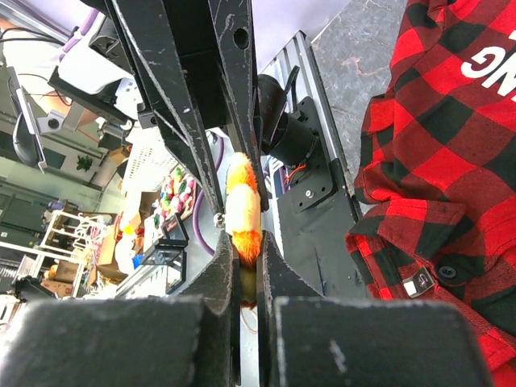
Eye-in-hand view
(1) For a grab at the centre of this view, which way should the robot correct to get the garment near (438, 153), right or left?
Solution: right
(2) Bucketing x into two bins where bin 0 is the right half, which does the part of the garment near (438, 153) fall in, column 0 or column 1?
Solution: column 0
